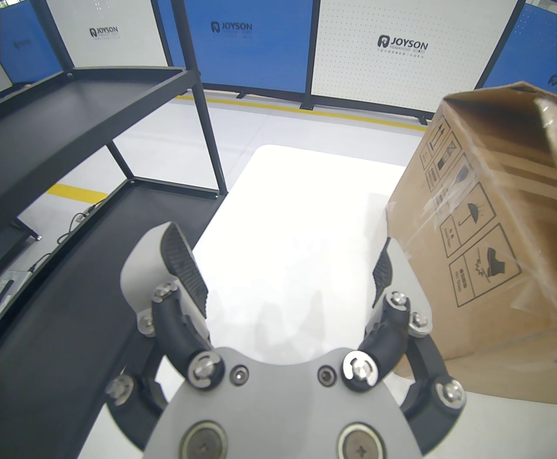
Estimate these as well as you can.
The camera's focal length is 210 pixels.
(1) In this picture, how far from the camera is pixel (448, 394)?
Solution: Close to 0.061 m.
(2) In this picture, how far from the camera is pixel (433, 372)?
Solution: Close to 0.068 m.
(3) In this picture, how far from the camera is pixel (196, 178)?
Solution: Close to 1.371 m.
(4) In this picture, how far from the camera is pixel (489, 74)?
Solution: Close to 1.565 m.
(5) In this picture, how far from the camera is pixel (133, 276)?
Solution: Close to 0.078 m.
